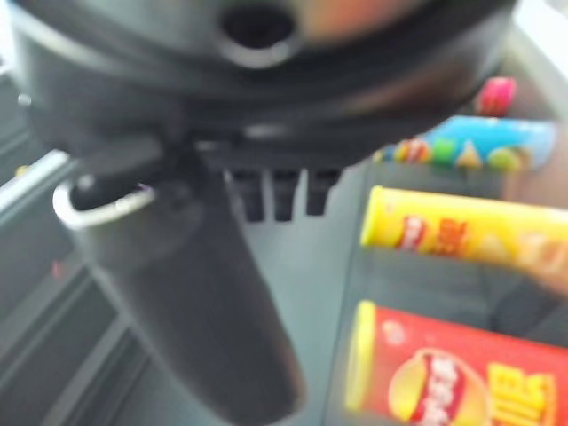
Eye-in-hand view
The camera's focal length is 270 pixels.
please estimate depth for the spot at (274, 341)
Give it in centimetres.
The depth is 8.0 centimetres.
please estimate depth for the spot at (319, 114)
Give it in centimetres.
4.7 centimetres.
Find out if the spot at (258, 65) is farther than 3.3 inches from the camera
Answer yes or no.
No.
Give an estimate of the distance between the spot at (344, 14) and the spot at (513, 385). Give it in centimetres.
About 17.8 centimetres, straight-line.
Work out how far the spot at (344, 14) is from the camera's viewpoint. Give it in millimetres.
The depth is 41 millimetres.
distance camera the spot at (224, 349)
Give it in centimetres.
That's 6.9 centimetres.
